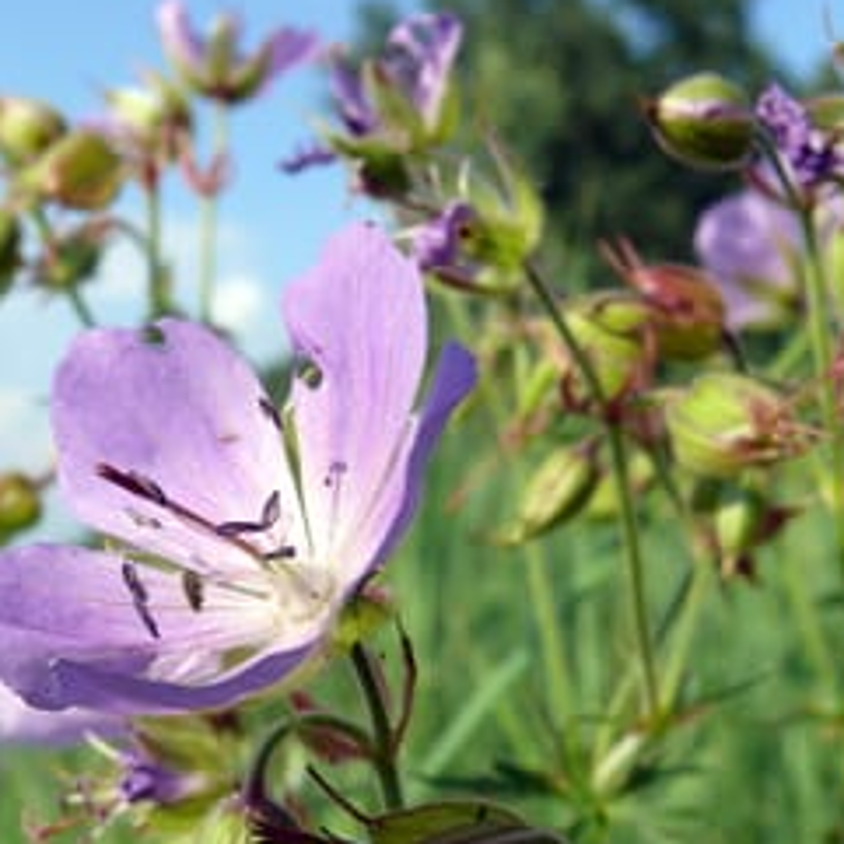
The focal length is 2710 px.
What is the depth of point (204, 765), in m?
0.187
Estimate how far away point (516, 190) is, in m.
0.215
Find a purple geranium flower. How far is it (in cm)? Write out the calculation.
Pixel: (218, 499)
Edges: (15, 688), (422, 302)
Size in pixels = √((422 − 15)² + (688 − 302)²) = 561 px
True size ≈ 3.5 cm
Depth = focal length × true size ÷ size in pixels = 2710 × 3.5 ÷ 561 = 16.9 cm
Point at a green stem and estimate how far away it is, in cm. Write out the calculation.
Pixel: (621, 499)
Edges: (534, 264), (656, 719)
Size in pixels = √((656 − 534)² + (719 − 264)²) = 471 px
True size ≈ 3.8 cm
Depth = focal length × true size ÷ size in pixels = 2710 × 3.8 ÷ 471 = 21.9 cm
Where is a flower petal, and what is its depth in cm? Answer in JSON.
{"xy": [113, 632], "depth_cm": 16.6}
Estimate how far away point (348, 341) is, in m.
0.162
